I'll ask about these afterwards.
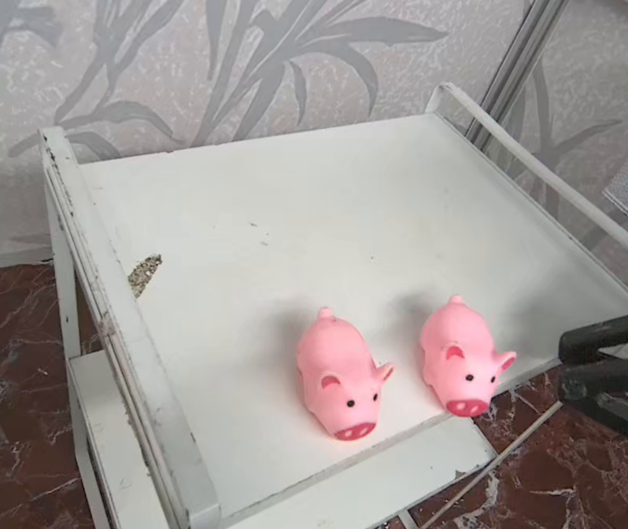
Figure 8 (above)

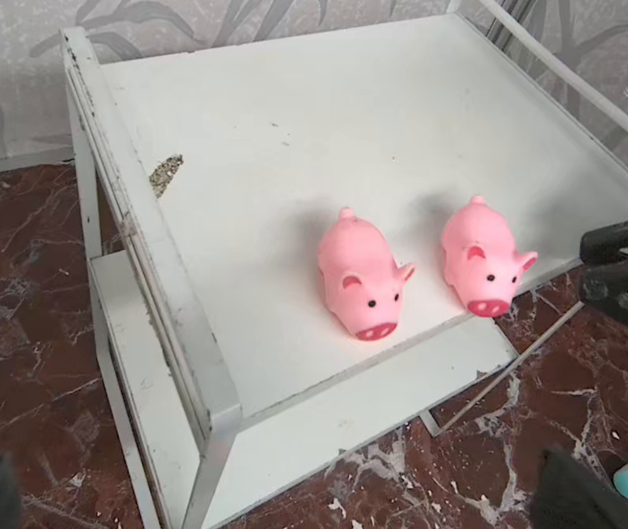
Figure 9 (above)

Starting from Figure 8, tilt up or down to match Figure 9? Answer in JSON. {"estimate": "down"}
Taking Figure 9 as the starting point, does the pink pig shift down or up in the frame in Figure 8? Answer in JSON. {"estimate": "down"}
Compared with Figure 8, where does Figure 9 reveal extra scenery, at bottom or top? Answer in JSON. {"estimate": "bottom"}
